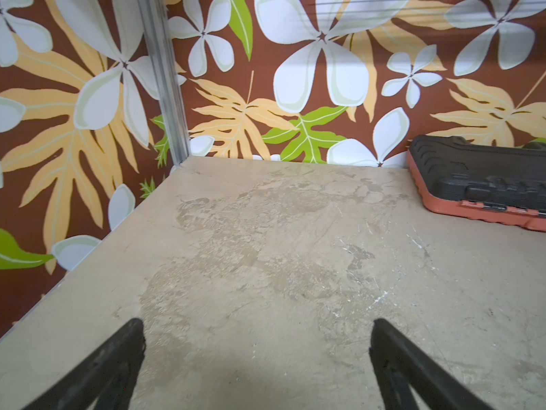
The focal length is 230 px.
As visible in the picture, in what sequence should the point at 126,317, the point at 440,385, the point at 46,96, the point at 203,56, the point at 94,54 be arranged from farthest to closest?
the point at 203,56
the point at 94,54
the point at 46,96
the point at 126,317
the point at 440,385

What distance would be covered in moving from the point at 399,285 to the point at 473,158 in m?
0.264

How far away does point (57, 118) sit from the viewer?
0.282 m

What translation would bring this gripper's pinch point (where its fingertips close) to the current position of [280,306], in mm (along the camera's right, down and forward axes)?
(14, 49, 149)

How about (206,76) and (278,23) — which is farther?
(206,76)

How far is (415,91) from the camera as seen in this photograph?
45.4 centimetres

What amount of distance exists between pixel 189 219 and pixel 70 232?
0.169 m

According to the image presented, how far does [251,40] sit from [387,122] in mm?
314

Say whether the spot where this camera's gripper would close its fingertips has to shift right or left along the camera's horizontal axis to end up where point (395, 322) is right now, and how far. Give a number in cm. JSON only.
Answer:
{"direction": "right", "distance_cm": 12.5}

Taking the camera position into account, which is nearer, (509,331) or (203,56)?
(509,331)

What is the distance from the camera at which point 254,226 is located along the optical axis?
344 mm

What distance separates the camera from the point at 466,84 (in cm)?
43.9

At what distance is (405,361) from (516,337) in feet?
0.795

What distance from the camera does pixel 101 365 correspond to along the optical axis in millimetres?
66

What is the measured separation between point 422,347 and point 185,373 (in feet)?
0.690

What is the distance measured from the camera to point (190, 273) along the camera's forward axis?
0.897 ft

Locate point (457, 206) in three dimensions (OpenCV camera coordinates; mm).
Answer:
(262, 2, 349)

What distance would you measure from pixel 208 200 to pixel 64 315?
231 mm

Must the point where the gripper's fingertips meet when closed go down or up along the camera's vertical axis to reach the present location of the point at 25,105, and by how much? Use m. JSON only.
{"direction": "up", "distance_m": 0.158}

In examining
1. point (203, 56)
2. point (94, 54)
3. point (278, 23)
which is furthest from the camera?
point (203, 56)

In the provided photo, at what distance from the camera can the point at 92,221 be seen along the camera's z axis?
13.85 inches

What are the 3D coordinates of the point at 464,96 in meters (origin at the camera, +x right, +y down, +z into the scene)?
(0.352, -0.187, 0.449)

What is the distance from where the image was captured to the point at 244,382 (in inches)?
7.47

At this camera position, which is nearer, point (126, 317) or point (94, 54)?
point (126, 317)

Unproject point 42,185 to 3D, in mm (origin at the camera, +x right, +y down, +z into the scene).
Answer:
(-295, -24, 273)

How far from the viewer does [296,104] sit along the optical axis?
49.4 centimetres

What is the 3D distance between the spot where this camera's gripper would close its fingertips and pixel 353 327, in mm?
169
